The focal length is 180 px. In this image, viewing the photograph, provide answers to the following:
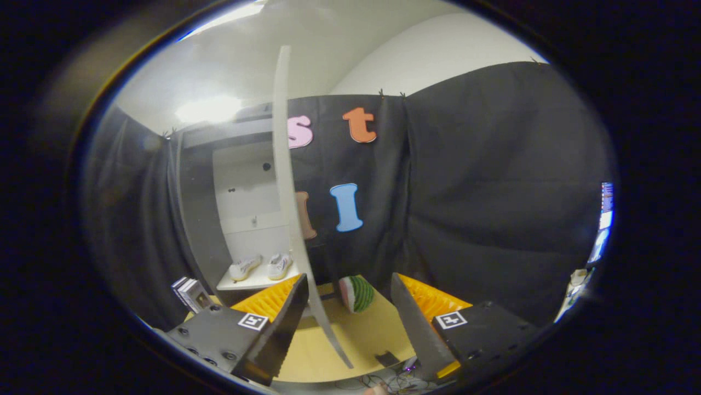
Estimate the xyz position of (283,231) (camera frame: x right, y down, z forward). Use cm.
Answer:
(-32.7, 14.2, 77.3)

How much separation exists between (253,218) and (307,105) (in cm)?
82.2

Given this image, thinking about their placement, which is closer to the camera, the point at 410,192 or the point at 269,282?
the point at 269,282

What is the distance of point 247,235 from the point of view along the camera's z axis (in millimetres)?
711

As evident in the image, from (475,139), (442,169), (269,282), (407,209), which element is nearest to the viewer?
(269,282)

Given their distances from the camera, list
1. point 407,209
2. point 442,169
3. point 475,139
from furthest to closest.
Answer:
point 407,209, point 442,169, point 475,139

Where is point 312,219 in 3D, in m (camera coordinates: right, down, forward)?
(-0.236, 0.093, 0.985)

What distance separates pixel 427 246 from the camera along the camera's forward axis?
102.6cm

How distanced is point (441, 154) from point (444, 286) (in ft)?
2.952

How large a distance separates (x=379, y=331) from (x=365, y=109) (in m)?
1.379

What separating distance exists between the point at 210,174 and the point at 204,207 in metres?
0.200

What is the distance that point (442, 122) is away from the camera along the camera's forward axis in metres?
0.824

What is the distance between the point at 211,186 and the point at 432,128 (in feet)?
3.973

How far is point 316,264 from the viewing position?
1.011 meters

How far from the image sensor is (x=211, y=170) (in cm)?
60.3

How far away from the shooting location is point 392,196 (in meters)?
1.106

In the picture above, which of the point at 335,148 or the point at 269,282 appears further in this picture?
the point at 335,148

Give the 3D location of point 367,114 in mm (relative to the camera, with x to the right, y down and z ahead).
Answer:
(79, -678, 1039)

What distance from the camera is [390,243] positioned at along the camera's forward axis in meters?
1.150

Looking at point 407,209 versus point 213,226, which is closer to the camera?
point 213,226

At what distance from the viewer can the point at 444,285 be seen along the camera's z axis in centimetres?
89.2

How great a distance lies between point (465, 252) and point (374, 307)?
0.554 metres

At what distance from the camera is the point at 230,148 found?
0.653m
